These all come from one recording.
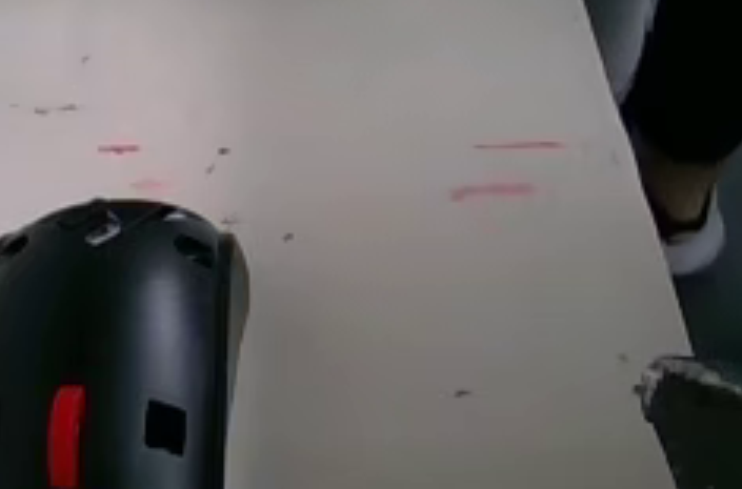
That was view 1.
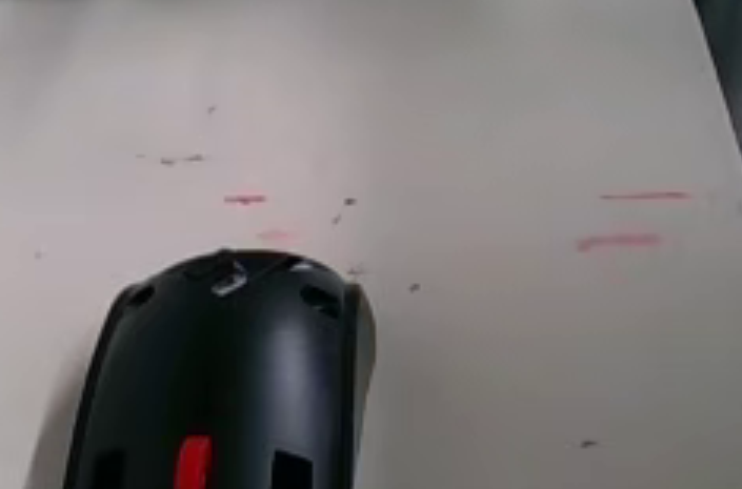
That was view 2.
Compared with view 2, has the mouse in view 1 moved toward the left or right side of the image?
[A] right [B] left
[B] left
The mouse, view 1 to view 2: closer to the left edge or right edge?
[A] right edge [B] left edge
[A] right edge
